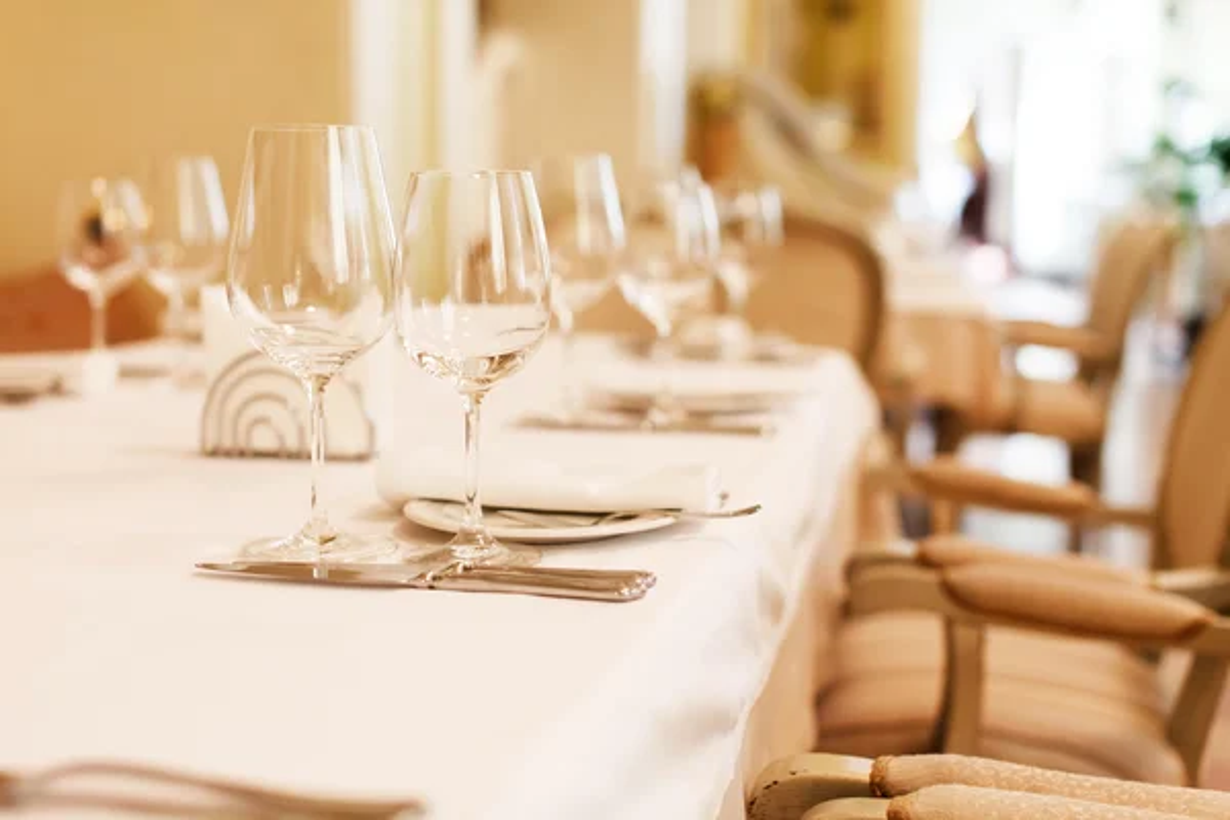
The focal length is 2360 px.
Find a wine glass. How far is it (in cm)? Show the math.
Pixel: (314, 281)
Edge pixels: (310, 126), (318, 560)
Size in the image = sqrt((318 - 310)^2 + (560 - 126)^2) = 434 px
Real size: about 22.4 cm
Distance = focal length * real size / size in the image = 2360 * 22.4 / 434 = 121.8 cm
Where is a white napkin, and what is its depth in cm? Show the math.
Pixel: (550, 482)
Edge pixels: (378, 474), (718, 490)
Size in the image = sqrt((718 - 378)^2 + (490 - 474)^2) = 340 px
Real size: about 19.2 cm
Distance = focal length * real size / size in the image = 2360 * 19.2 / 340 = 133.3 cm
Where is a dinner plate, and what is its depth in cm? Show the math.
Pixel: (534, 523)
Edge pixels: (402, 511), (675, 521)
Size in the image = sqrt((675 - 402)^2 + (521 - 511)^2) = 273 px
Real size: about 15.0 cm
Distance = focal length * real size / size in the image = 2360 * 15.0 / 273 = 129.7 cm
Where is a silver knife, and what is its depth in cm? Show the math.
Pixel: (456, 579)
Edge pixels: (197, 566), (652, 583)
Size in the image = sqrt((652 - 197)^2 + (583 - 566)^2) = 455 px
Real size: about 23.0 cm
Distance = focal length * real size / size in the image = 2360 * 23.0 / 455 = 119.3 cm
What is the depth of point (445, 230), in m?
1.20
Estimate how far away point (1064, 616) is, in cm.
161.2
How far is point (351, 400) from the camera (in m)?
1.58
